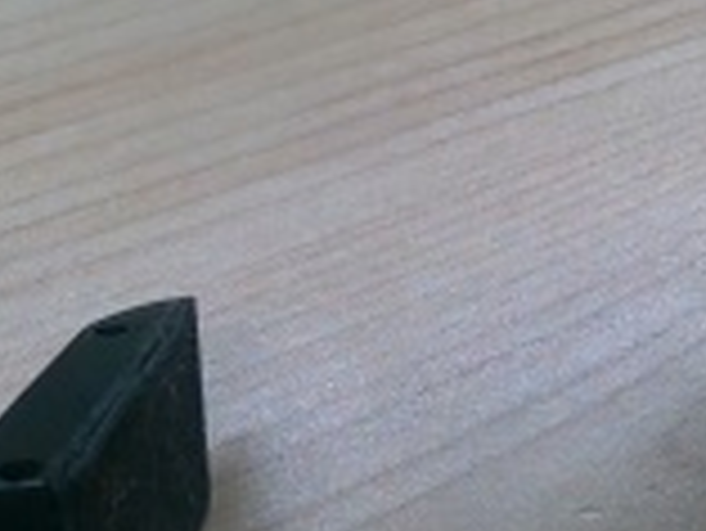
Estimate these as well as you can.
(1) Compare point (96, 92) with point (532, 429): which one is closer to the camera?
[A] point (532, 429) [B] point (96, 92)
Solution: [A] point (532, 429)
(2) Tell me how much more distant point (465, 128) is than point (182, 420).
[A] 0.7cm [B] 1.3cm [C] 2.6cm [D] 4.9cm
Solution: [D] 4.9cm
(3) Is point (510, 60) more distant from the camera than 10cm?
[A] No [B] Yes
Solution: [B] Yes
